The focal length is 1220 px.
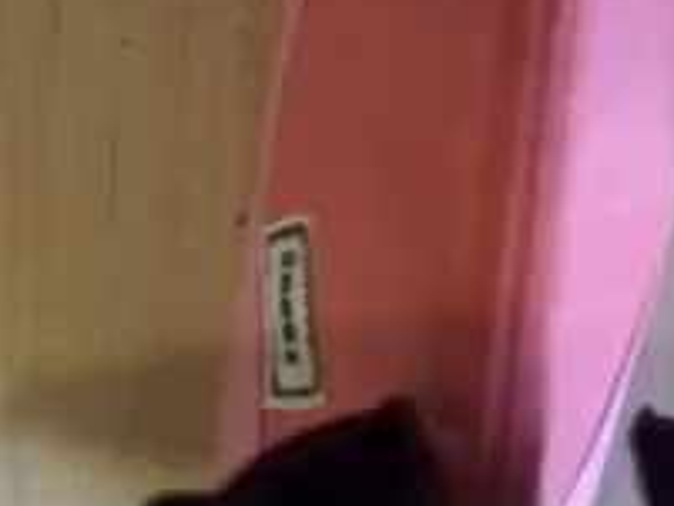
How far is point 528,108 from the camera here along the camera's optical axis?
0.197m

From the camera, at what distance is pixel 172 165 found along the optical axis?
296 mm

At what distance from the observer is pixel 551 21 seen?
19.8cm

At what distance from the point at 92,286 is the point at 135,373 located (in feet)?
0.079

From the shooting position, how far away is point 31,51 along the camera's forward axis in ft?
1.002

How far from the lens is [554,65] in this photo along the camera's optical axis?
197mm

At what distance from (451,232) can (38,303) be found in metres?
0.126

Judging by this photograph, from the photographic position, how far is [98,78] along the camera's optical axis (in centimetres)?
30.3

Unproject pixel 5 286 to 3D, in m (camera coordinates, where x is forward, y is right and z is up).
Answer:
(0.289, -0.080, -0.008)

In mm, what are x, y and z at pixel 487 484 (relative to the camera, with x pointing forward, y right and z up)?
(189, 23, -36)

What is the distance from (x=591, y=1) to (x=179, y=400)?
133mm

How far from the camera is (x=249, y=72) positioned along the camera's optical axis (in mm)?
301

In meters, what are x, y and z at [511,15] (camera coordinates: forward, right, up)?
(0.201, 0.027, 0.037)

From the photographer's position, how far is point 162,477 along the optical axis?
0.275 metres

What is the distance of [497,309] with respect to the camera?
0.632 ft
